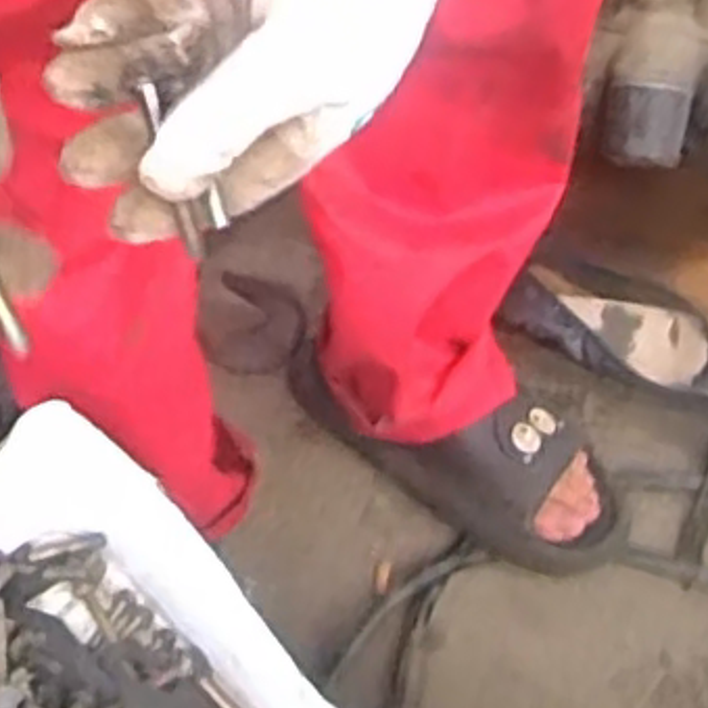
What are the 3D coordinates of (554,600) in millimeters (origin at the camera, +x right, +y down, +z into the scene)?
(141, 174, 851)

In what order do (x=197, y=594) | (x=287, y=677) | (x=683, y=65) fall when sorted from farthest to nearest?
(x=683, y=65), (x=197, y=594), (x=287, y=677)

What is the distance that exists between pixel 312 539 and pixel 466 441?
134mm

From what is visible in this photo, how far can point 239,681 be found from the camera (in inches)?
20.24

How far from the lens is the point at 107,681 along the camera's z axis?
20.30 inches

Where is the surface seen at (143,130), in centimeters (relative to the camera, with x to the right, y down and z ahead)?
(-7.2, -7.6, 40.3)

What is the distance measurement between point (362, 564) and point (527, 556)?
120 millimetres

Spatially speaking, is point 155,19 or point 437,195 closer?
point 155,19

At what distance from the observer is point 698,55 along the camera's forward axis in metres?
1.03

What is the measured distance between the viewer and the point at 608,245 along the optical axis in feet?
3.45

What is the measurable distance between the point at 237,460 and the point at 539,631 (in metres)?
0.25

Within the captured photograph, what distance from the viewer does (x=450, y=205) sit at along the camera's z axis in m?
0.73

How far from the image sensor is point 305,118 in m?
0.40

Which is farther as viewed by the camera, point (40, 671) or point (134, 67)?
point (40, 671)

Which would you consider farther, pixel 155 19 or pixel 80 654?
pixel 80 654

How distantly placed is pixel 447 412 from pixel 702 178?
0.41 metres

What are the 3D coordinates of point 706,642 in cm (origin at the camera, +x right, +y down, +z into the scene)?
(24.3, 19.9, 83.9)

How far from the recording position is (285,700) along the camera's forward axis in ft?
1.57

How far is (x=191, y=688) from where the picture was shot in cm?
52.0

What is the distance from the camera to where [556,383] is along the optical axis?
0.96 m

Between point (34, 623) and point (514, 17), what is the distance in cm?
37.4

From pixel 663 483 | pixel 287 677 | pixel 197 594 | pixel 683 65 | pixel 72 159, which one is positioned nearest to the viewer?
pixel 72 159

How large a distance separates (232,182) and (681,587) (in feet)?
1.88
